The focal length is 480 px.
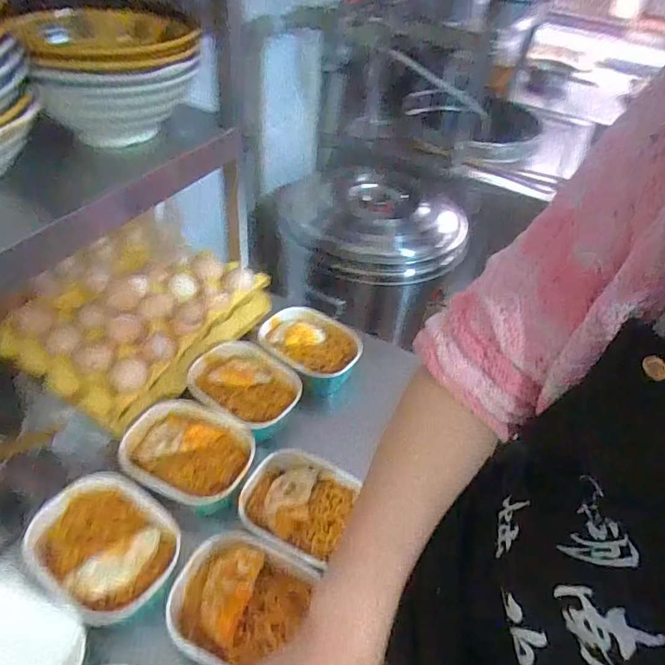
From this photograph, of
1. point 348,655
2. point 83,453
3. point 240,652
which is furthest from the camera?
point 83,453

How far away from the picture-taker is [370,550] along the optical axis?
12.27 inches

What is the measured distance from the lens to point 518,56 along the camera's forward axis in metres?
1.587

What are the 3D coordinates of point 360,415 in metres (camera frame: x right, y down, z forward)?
(0.038, 0.111, 0.640)

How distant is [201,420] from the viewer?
21.41 inches

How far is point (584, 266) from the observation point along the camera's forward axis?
0.812 ft

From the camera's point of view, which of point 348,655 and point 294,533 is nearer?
point 348,655

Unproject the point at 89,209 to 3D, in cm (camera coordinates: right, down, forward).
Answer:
(-29.1, -14.7, 57.6)

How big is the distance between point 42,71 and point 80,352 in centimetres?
28.0

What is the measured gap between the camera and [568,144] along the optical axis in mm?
1257

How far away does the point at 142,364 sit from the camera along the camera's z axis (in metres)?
0.532

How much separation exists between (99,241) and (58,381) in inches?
7.40

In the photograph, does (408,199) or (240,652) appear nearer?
(240,652)

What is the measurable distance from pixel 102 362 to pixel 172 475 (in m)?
0.150

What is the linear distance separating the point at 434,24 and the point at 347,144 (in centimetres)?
32.7

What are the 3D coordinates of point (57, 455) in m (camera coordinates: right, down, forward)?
(-0.310, 0.138, 0.540)

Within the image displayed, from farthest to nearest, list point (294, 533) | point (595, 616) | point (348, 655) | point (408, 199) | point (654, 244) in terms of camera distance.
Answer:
point (408, 199) → point (294, 533) → point (348, 655) → point (595, 616) → point (654, 244)

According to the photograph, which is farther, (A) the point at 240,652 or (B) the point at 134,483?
(B) the point at 134,483

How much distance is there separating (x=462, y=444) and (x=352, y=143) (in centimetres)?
111.8

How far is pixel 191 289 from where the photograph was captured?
0.631 m

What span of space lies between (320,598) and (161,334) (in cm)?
37.4

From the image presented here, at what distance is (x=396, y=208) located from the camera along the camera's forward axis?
1.009 metres

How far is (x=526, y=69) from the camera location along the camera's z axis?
164.1 centimetres
